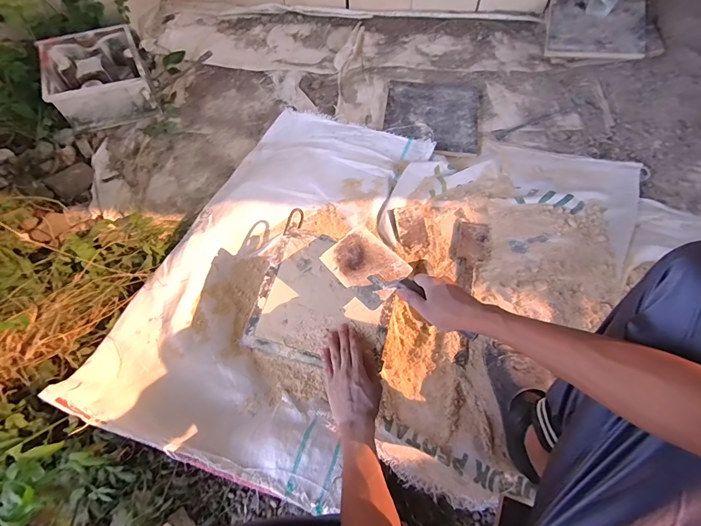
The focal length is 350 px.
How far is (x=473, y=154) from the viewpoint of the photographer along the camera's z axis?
0.879 m

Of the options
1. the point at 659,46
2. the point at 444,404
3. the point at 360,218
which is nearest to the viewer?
the point at 444,404

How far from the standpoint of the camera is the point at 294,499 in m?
0.558

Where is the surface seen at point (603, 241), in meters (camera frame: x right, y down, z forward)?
(0.557, -0.048, 0.775)

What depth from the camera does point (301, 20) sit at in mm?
1113

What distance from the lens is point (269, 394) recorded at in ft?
2.271

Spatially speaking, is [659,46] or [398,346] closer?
[398,346]

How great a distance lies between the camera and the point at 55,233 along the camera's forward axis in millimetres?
803

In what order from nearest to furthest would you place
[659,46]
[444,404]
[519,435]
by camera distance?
[519,435], [444,404], [659,46]

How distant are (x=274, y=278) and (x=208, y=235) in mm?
223

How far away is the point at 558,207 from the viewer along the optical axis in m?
0.810

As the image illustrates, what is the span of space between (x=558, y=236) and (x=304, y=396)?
2.143ft

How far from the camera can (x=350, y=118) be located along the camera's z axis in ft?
3.106

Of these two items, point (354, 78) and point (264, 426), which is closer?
point (264, 426)

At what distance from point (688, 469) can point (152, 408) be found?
0.726 meters

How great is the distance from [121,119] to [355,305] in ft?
2.776

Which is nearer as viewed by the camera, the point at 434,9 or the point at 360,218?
the point at 360,218

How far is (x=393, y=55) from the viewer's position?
105.7cm

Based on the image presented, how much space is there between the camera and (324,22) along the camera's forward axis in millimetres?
1114

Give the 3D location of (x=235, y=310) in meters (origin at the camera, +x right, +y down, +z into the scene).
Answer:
(-0.249, 0.102, 0.760)

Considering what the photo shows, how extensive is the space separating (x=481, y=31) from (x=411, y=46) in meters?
0.217

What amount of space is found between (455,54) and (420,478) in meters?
1.104

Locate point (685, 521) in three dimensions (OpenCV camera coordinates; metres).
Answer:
(0.297, 0.229, 0.312)
